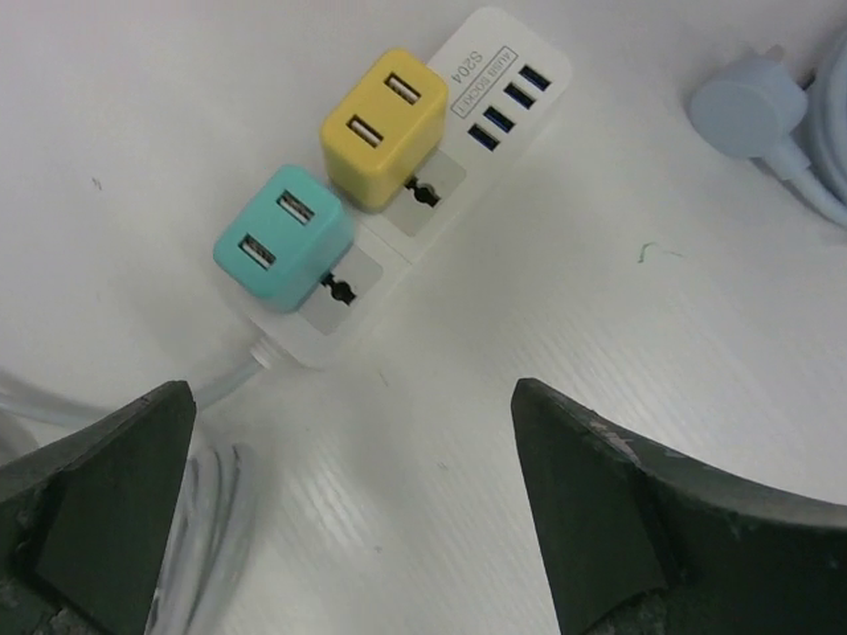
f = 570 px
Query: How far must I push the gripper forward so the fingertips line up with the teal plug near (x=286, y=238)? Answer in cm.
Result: 4.9 centimeters
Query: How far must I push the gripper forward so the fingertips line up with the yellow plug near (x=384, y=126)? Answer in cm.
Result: 7.7 centimeters
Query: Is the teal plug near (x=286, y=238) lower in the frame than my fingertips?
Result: nope
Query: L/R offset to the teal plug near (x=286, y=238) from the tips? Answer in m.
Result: left by 0.020 meters
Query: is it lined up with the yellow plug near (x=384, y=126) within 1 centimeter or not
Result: nope
